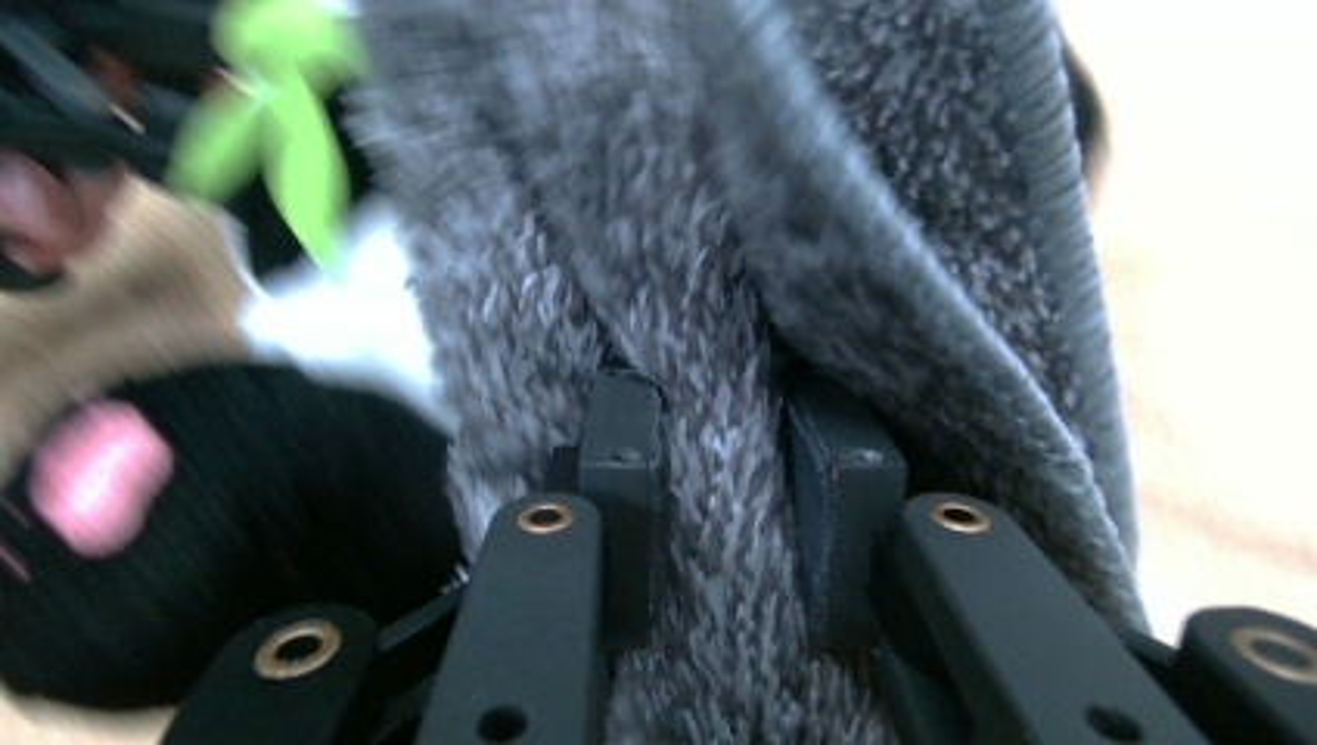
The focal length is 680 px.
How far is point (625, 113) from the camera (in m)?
0.088
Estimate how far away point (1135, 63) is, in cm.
23.4
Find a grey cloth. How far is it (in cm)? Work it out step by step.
Pixel: (706, 181)
Endpoints: (448, 398), (1101, 296)
Apparent size = √((1101 - 448)² + (398 - 296)²) = 661 px
Actual size ≈ 8.6 cm
Distance from the camera = focal length × actual size / apparent size = 680 × 8.6 / 661 = 8.8 cm
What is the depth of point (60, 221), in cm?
20.9
